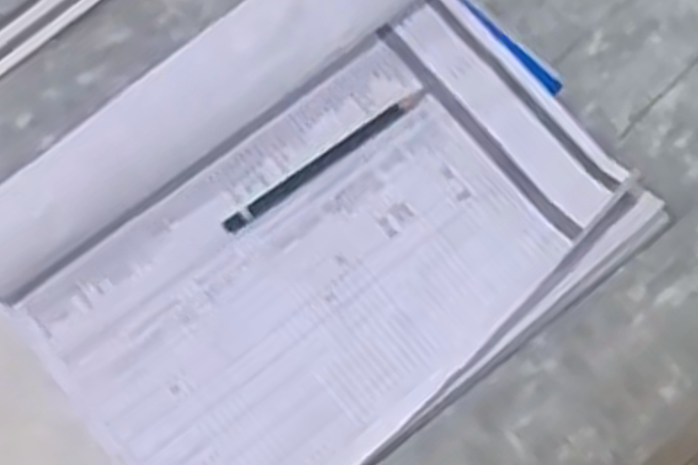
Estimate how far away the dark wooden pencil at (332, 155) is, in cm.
62.1
